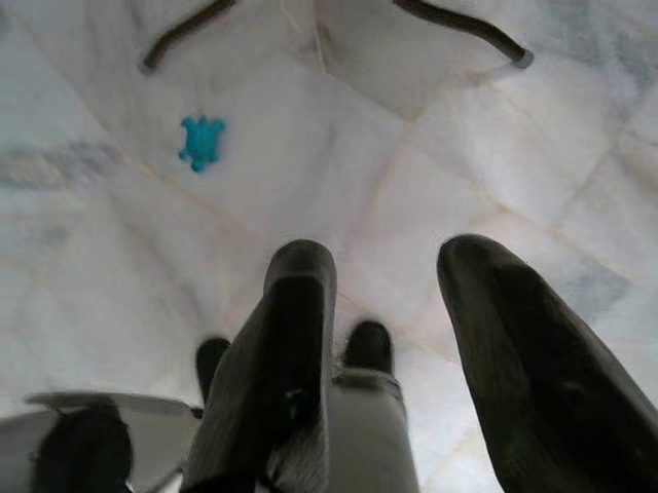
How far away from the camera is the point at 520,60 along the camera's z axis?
65.9 centimetres

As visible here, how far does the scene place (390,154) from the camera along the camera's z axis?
2.170ft

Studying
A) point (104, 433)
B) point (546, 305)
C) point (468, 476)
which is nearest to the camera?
point (546, 305)

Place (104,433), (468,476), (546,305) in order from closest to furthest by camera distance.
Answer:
(546,305) → (104,433) → (468,476)

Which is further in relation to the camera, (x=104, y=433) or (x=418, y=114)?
(x=418, y=114)

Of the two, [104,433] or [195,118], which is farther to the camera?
[195,118]

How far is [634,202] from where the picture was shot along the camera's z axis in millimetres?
632

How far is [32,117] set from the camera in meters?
0.718

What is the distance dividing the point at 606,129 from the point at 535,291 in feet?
2.362

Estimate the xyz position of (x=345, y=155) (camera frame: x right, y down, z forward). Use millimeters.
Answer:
(27, -138, 666)

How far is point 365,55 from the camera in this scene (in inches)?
26.66

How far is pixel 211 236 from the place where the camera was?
2.191ft

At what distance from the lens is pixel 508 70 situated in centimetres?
66.0

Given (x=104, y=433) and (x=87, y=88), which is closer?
(x=104, y=433)

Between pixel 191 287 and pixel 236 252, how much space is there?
0.302ft

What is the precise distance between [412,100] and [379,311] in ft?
1.121

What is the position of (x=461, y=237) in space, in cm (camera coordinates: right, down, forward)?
(3.1, -0.1, 9.7)

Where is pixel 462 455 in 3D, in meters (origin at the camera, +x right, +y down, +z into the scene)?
(0.200, 0.321, 0.619)

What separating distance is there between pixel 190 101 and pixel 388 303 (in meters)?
0.463

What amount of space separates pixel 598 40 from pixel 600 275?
0.374 metres

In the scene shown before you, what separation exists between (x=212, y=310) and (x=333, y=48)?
18.52 inches

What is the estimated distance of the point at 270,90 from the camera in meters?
0.682

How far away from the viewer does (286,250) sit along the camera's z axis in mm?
102
